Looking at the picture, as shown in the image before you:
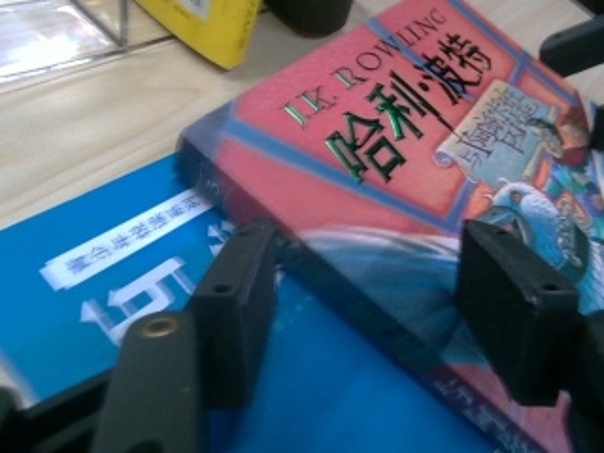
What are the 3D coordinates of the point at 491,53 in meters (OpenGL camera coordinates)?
(0.086, 0.078, -0.179)

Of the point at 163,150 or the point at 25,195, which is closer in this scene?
the point at 25,195

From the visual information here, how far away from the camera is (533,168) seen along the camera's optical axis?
0.146m

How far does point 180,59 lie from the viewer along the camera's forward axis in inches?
7.64

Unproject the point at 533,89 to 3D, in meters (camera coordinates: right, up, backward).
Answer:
(0.103, 0.061, -0.175)

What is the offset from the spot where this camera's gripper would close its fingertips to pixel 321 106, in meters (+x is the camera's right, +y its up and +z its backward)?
(-0.011, 0.042, -0.004)

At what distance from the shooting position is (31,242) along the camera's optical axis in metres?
0.095

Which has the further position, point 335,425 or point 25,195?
point 25,195

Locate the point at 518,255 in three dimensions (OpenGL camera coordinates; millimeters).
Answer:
(42, -6, -76)

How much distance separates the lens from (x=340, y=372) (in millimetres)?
103

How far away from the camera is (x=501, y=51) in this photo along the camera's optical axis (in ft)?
0.599

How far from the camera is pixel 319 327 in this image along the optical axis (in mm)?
107

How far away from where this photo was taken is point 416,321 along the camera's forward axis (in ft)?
0.290

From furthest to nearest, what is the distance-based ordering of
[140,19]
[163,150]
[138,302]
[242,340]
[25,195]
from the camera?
[140,19]
[163,150]
[25,195]
[138,302]
[242,340]

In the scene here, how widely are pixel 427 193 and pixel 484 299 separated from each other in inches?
2.00

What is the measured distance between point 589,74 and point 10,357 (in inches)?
16.39

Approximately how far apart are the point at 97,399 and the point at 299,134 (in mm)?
71

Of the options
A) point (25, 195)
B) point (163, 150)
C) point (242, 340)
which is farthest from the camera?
point (163, 150)

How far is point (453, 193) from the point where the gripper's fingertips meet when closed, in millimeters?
39

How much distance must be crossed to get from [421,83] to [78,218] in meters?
0.122

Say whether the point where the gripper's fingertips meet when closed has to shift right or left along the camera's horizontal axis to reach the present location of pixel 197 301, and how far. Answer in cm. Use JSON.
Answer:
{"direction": "left", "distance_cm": 3.4}

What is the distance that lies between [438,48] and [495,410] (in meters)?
0.142

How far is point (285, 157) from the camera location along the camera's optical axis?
0.330 ft

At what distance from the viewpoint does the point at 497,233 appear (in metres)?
0.086

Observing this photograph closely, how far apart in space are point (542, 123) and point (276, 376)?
0.148 m

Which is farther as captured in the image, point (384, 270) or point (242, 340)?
point (384, 270)

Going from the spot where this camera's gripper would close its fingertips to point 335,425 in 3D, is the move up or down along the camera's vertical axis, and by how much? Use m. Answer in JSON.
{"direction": "down", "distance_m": 0.040}
